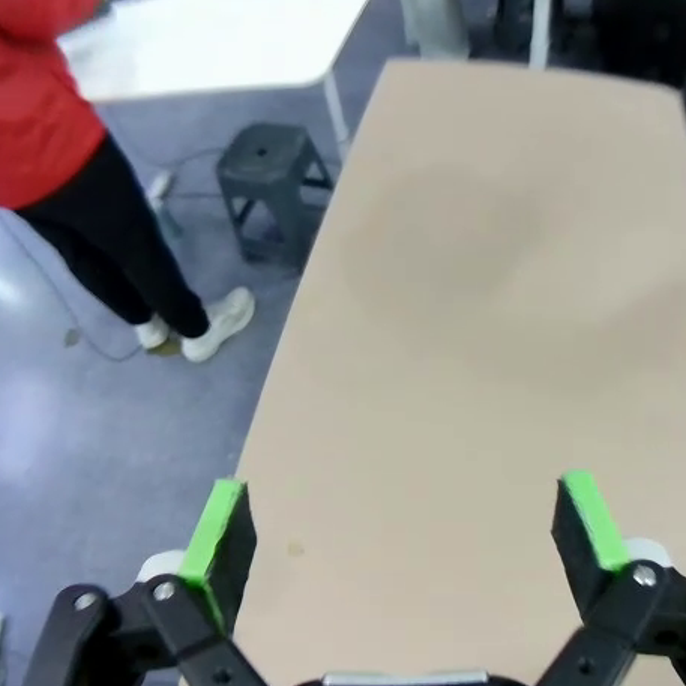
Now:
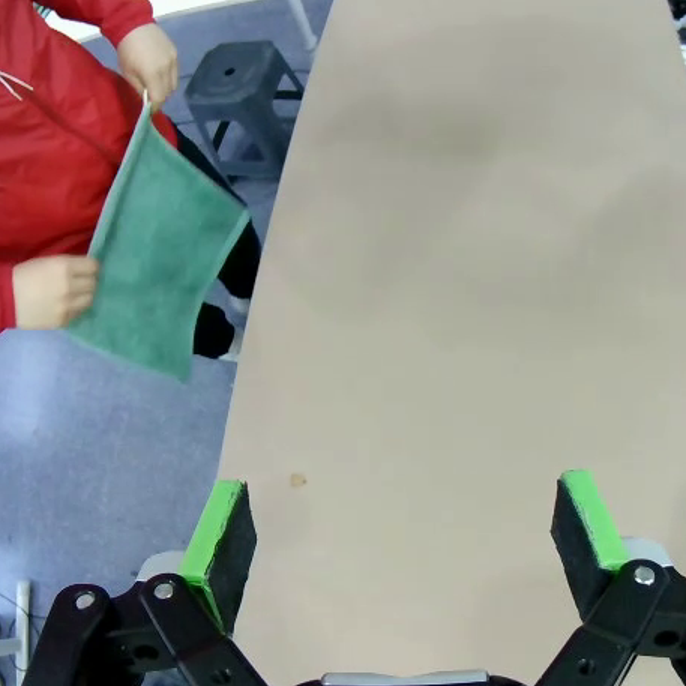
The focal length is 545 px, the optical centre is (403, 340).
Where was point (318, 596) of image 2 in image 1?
[304, 660]
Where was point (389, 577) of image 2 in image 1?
[376, 648]
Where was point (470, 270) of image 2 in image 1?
[479, 366]
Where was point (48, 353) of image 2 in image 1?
[51, 398]
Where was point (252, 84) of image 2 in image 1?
[283, 168]
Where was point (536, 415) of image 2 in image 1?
[531, 506]
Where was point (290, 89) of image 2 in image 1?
[318, 178]
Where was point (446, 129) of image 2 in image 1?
[468, 231]
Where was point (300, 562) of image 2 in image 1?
[290, 625]
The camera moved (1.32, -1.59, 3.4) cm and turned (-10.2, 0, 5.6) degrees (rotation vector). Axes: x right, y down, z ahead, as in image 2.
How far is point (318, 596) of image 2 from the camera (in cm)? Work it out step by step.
In image 1: (304, 660)
Lens distortion: too large to triangulate
Estimated depth ≈ 55.6 cm
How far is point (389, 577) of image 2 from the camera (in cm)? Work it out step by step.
In image 1: (376, 648)
Lens distortion: too large to triangulate
Estimated depth ≈ 55.5 cm
